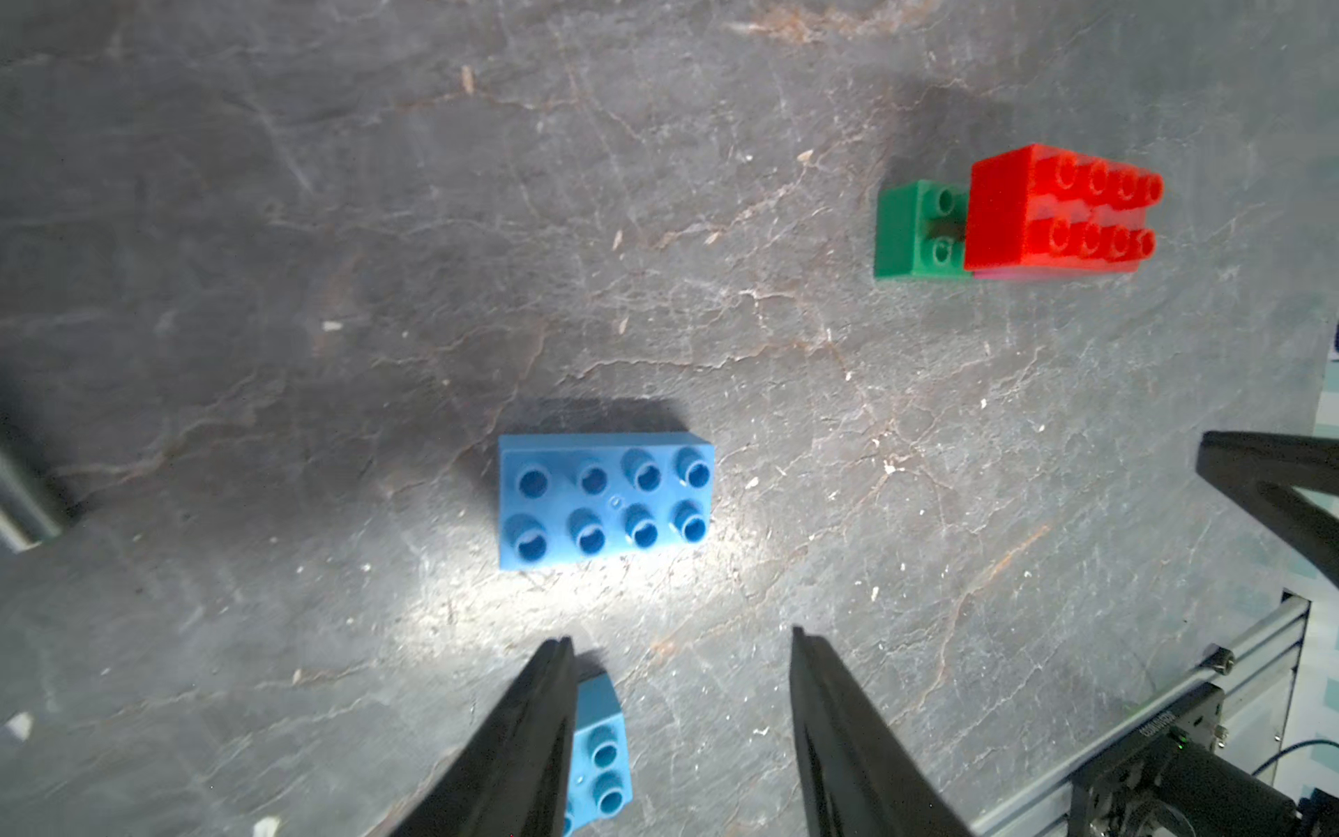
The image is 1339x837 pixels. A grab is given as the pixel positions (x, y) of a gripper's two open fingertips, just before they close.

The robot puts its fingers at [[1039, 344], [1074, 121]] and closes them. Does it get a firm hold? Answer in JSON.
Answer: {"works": true}

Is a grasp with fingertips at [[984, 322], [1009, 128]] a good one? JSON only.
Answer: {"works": true}

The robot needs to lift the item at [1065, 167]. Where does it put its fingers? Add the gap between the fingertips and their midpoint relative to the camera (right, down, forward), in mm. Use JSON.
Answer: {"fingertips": [[1001, 311], [1019, 144]], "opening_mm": 55, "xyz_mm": [121, -61, 170]}

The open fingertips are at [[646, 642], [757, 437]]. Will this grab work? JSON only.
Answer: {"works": false, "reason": "slips"}

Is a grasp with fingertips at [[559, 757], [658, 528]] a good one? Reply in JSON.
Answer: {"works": false, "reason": "finger_hits_object"}

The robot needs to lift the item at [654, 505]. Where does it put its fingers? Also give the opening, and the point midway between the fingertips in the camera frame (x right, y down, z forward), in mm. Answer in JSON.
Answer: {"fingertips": [[601, 571], [603, 396]], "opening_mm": 53, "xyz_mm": [-23, 23, 148]}

